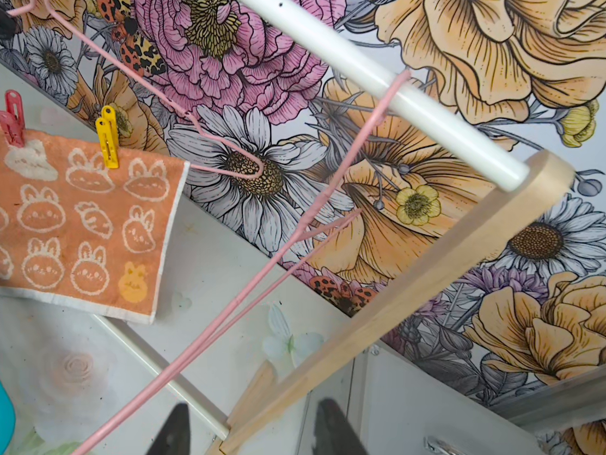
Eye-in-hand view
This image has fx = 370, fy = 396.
The distance separating the yellow clothespin at (107, 136) from the fingertips is 29.4 cm.
For the fingertips to be even with the red clothespin at (11, 119), the arm must advance 25.7 cm.
The lateral move that lines the hand up with the red clothespin at (11, 119) is 21.8 cm to the left.
